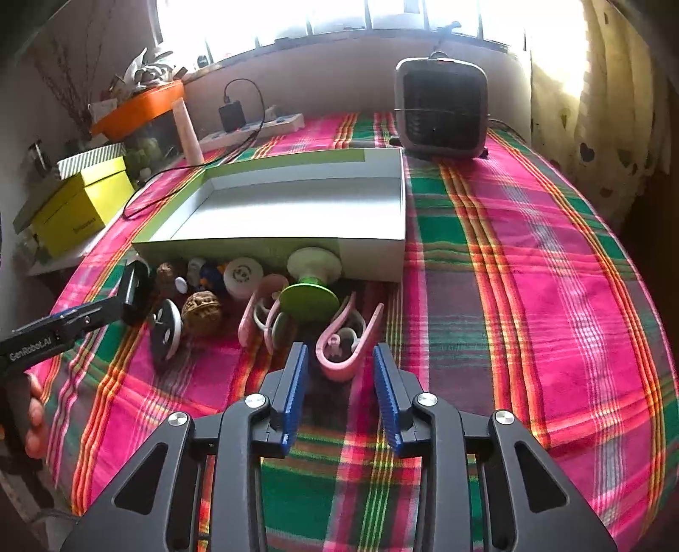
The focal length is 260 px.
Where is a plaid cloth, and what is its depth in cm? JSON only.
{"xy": [530, 297], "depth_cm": 14.1}
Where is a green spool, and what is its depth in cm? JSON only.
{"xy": [310, 297], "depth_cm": 13.9}
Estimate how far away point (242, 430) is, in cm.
6.2
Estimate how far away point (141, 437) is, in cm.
10.9
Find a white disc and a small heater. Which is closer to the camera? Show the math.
White disc: at (242, 276), depth ≈ 16.0 cm
Small heater: at (441, 106), depth ≈ 23.6 cm
Comparison: 16.0 < 23.6
Closer to the camera: white disc
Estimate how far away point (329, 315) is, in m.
0.147
